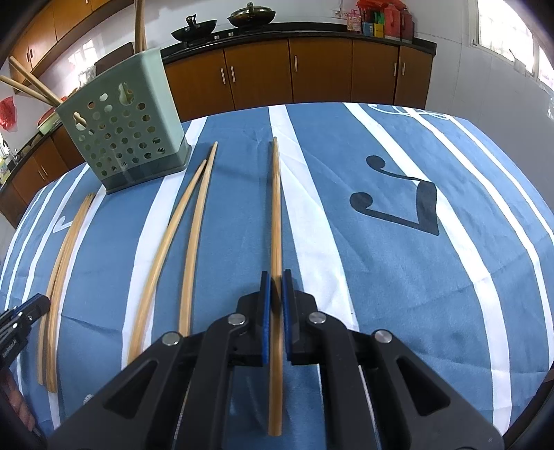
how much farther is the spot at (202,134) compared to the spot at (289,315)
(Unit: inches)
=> 7.4 in
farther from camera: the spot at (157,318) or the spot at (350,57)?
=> the spot at (350,57)
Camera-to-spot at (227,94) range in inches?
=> 43.3 in
